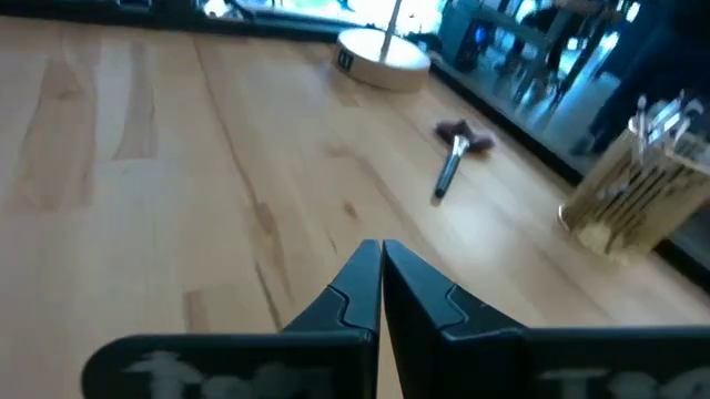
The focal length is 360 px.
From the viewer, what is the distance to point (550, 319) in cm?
25.0

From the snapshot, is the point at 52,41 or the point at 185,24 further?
the point at 185,24

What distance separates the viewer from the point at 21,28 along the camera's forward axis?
0.384 m

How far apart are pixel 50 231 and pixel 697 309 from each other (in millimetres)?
477

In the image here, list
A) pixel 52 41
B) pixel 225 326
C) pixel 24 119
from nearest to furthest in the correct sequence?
pixel 225 326, pixel 24 119, pixel 52 41

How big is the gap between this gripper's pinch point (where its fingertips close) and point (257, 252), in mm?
146

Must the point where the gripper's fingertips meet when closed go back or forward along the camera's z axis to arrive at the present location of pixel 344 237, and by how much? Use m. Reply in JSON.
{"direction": "forward", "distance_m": 0.153}

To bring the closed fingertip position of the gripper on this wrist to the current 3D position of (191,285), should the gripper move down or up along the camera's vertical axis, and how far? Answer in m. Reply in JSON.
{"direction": "down", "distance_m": 0.033}

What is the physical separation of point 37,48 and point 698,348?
50.6 cm

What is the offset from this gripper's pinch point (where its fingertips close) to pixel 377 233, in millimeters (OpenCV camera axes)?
(8, 10, 165)

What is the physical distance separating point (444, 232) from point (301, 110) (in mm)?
204

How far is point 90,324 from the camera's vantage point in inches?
6.94

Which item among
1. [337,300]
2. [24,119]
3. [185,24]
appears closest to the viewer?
[337,300]

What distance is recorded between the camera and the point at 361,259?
0.290ft

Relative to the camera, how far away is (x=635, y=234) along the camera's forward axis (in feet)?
0.981

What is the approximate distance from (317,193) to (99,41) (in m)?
0.331

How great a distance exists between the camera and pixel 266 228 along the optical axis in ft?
0.823

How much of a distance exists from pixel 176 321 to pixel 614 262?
0.348 metres

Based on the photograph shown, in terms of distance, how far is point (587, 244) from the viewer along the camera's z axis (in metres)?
0.322

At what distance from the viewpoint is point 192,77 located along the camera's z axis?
1.280ft

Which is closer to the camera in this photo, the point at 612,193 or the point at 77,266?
the point at 77,266

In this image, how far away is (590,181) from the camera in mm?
329

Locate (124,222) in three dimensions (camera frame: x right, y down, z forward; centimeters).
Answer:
(-14.5, 1.7, 22.7)

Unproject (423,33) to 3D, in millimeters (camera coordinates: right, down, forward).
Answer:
(123, -286, 631)

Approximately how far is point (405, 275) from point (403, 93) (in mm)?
448

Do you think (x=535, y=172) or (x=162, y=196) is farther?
(x=535, y=172)

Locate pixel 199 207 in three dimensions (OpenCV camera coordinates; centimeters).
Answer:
(-10.7, 0.8, 25.0)
